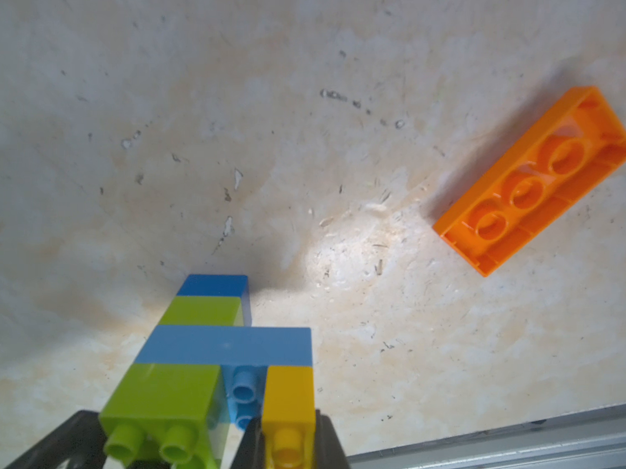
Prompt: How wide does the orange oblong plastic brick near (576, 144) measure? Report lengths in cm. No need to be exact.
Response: 3 centimeters

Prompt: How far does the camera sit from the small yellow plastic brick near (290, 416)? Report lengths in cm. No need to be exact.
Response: 8 centimeters

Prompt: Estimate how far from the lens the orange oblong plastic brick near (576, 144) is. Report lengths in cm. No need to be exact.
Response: 11 centimeters

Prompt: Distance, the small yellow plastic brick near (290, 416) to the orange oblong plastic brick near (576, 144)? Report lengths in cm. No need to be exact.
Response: 14 centimeters

